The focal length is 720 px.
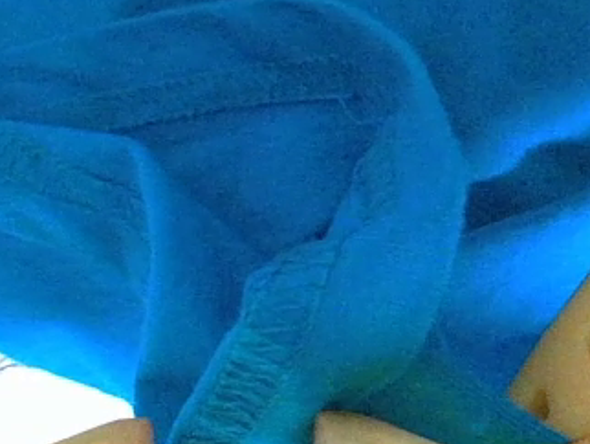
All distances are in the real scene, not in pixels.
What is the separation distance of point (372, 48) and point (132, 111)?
50 millimetres

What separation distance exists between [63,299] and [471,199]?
0.301 ft

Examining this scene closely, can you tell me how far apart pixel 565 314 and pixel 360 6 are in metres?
0.079

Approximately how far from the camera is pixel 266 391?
0.089 metres

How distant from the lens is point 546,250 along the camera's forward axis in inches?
6.51

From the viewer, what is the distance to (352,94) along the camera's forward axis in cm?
14.9

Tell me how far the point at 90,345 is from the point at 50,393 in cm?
2.3

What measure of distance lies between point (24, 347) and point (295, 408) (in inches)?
3.30

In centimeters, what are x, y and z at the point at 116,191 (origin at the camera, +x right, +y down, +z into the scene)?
(-3.5, -0.6, 13.8)

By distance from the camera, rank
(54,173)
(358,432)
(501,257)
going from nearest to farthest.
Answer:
(358,432) → (54,173) → (501,257)

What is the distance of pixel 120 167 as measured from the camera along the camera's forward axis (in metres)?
0.138

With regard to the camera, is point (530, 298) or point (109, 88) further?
point (530, 298)

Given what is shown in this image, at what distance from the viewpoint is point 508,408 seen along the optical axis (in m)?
0.089

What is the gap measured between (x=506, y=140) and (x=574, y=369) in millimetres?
76

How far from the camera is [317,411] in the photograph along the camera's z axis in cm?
9.2

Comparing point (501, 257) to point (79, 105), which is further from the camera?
point (501, 257)

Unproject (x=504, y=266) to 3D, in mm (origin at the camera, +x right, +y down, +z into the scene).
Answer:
(46, 10, 164)

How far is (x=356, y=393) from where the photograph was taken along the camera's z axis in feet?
0.302

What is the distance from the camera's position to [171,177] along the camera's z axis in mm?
143

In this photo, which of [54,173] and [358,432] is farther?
[54,173]

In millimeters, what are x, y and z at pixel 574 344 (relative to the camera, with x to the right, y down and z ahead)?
(35, 15, 95)

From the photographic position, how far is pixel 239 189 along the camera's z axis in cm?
14.9

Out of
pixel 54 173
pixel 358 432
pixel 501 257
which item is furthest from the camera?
pixel 501 257
